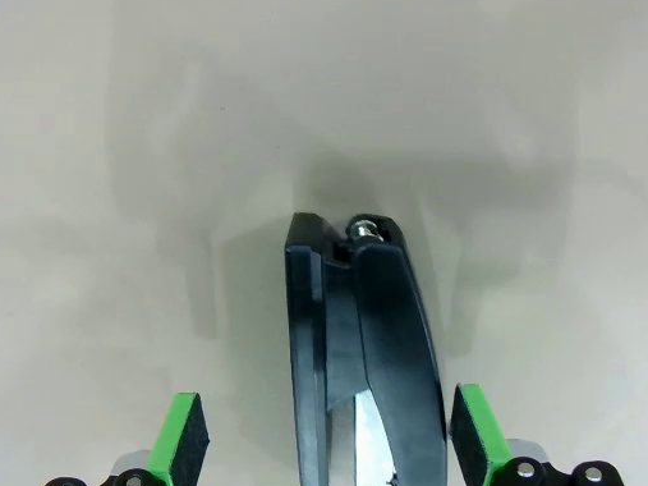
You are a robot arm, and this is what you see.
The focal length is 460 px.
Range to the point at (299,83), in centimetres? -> Looking through the camera, the point at (299,83) is about 13.4 cm away.
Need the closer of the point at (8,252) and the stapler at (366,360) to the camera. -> Between the stapler at (366,360) and the point at (8,252), the nearer to the camera turns out to be the stapler at (366,360).
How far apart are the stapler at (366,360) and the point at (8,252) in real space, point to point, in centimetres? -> Going straight from the stapler at (366,360) to the point at (8,252) covers 14.9 cm.
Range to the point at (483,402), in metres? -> In camera coordinates, the point at (483,402) has a depth of 0.130 m.
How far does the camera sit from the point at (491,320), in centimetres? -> Looking through the camera, the point at (491,320) is about 15.3 cm away.
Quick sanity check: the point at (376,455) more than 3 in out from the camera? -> Yep.
